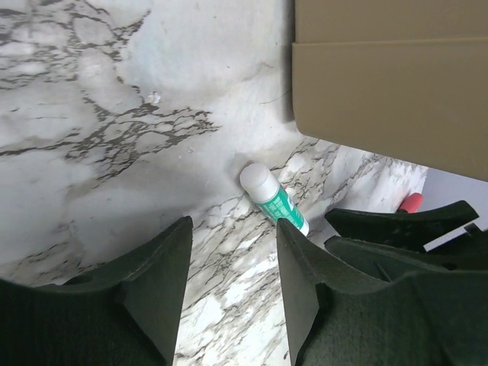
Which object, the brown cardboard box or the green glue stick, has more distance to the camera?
The farther one is the green glue stick.

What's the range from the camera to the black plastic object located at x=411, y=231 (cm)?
About 26.0 centimetres from the camera.

